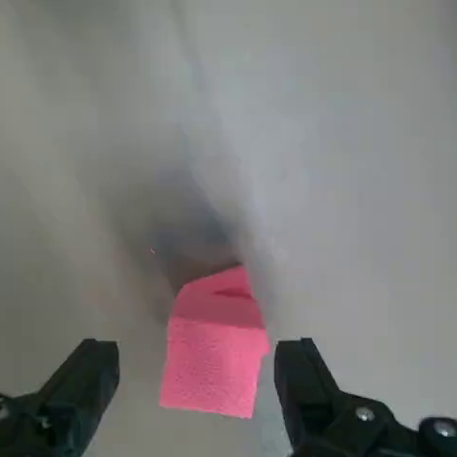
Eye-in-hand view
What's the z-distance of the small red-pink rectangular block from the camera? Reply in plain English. The depth is 229 mm.
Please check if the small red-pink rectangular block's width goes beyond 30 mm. Yes.
